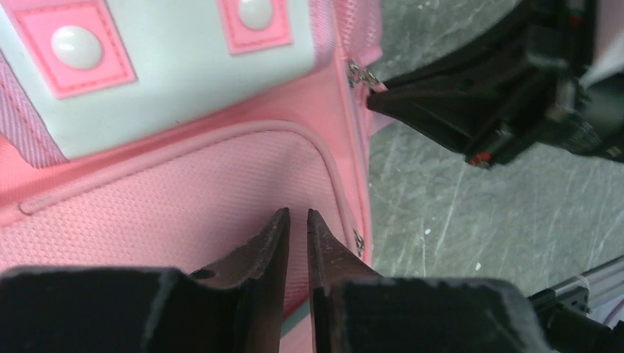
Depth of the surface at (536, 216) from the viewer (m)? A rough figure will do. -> 0.44 metres.
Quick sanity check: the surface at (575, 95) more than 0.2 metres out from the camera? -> No.
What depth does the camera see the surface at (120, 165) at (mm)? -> It's roughly 115 millimetres from the lens.
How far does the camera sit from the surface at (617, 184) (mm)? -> Looks like 531 millimetres.
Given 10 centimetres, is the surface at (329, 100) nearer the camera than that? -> No.
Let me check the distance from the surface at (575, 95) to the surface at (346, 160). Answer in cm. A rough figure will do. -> ~11 centimetres
